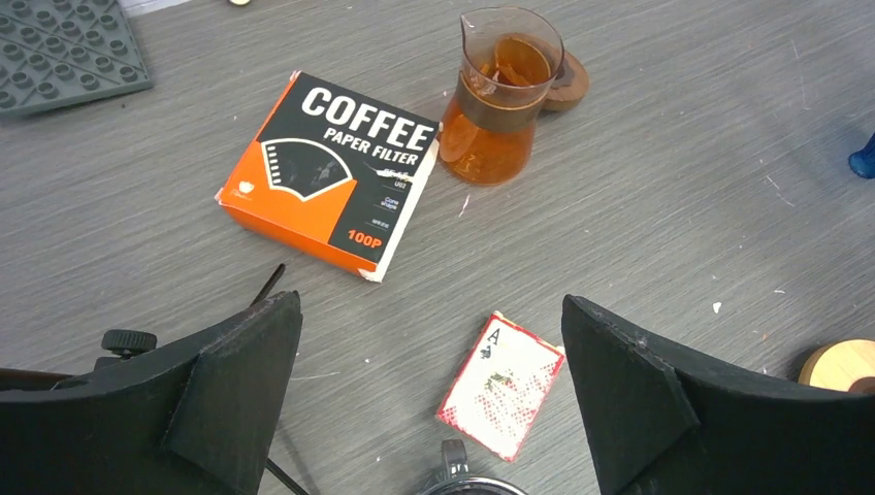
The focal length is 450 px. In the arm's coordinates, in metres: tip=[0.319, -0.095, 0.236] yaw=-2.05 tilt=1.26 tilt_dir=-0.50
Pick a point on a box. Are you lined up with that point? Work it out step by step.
Box: pixel (323, 188)
Spot straight below the gripper: (417, 376)
Offset right in the picture: about -0.075 m
Offset up in the picture: about 0.131 m
Picture right, in the arm's axes = (cos(yaw), sin(yaw)) = (cos(-2.05), sin(-2.05)) = (-0.461, -0.887)
Picture up, in the arm's axes = (-sin(yaw), cos(yaw)) = (0.887, -0.461)
Move = offset right * picture right + offset up * picture up = -0.075 * (-0.461, -0.887) + 0.131 * (0.887, -0.461) = (0.151, 0.006) m
Goal = tip + move = (0.319, -0.095) + (0.151, 0.006) = (0.470, -0.089) m
Distance to move = sqrt(0.151^2 + 0.006^2) = 0.151 m
Lined up (within 0.02 m)? 0.151 >= 0.02, so no
